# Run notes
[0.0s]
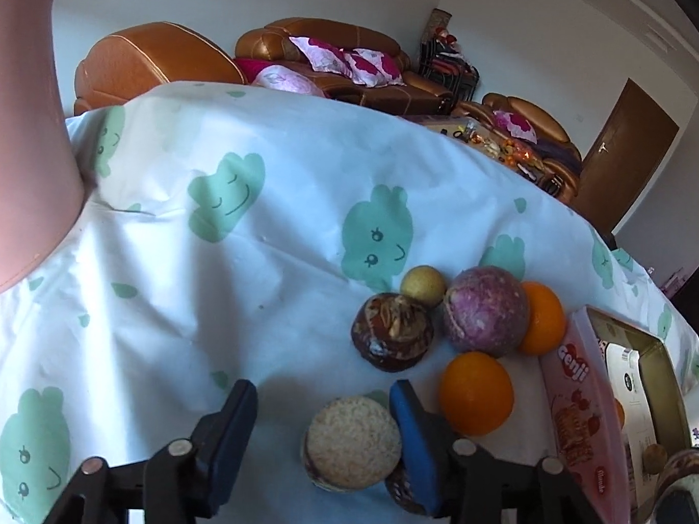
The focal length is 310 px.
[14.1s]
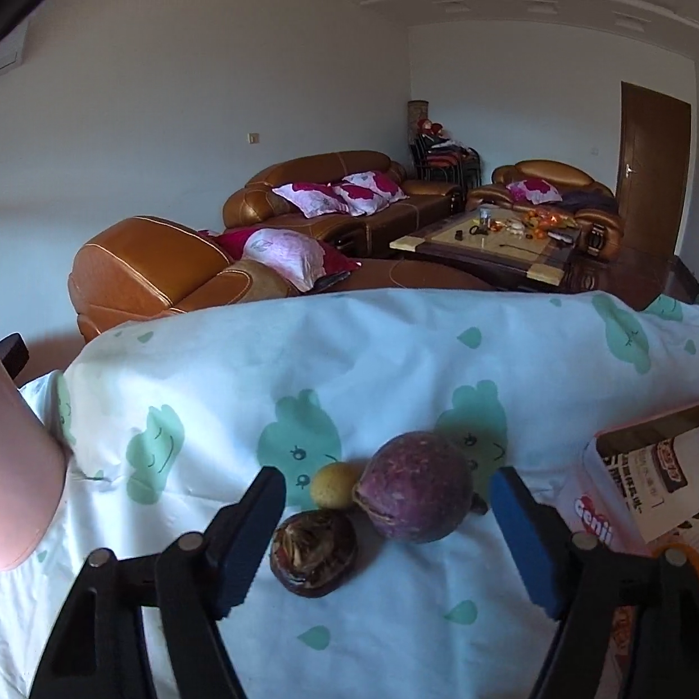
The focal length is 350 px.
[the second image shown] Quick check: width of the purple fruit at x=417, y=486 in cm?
The real width of the purple fruit at x=417, y=486 is roughly 5 centimetres.
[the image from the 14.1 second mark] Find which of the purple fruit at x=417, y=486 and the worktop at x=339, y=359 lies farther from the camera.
Checking the purple fruit at x=417, y=486 against the worktop at x=339, y=359, the farther from the camera turns out to be the worktop.
